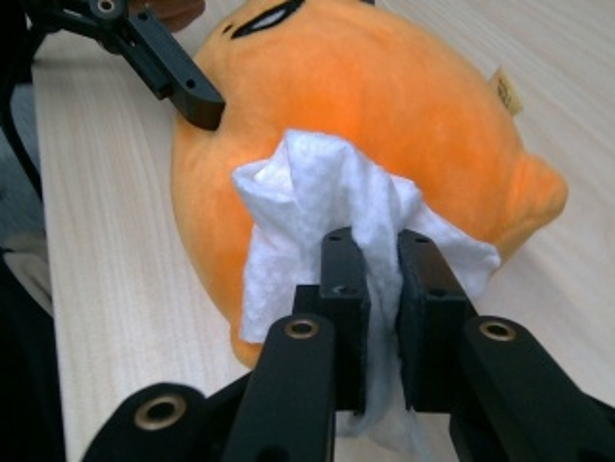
1. How far away does point <220, 147> sit from the point where this was shot?
(A) 2.6in (B) 1.2in (C) 0.6in (D) 5.5in
(D) 5.5in
2. Distance from camera to point <452, 172>: does it exceed 9.3in?
(A) Yes (B) No
(B) No
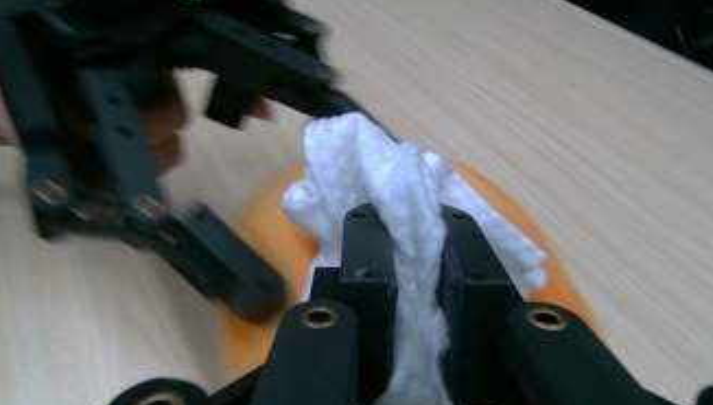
3. How far away does point <206, 12> sit from the point where this was shot?
(A) 14.2in (B) 6.7in (C) 29.9in
(B) 6.7in
4. Distance from camera to point <193, 7>: does it exceed 4in?
(A) No (B) Yes
(B) Yes
